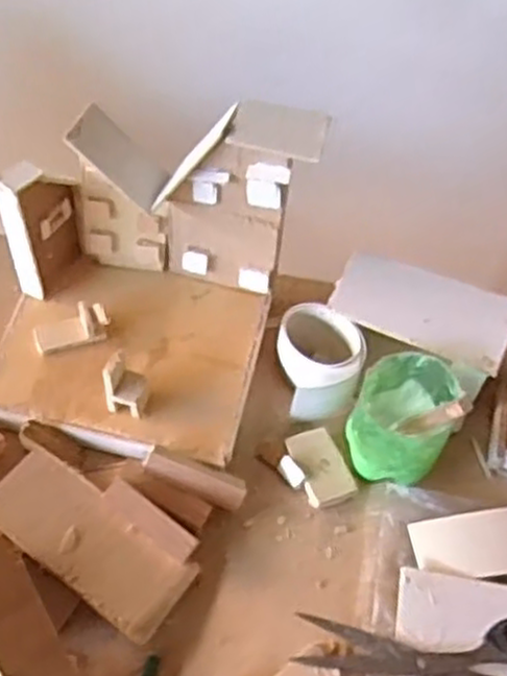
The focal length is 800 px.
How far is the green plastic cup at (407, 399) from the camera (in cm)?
49.2
